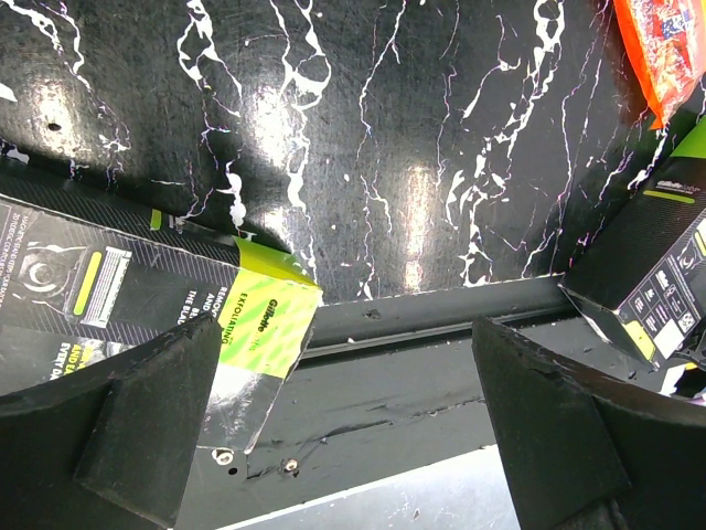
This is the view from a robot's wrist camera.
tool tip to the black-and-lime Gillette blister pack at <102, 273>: 102 millimetres.
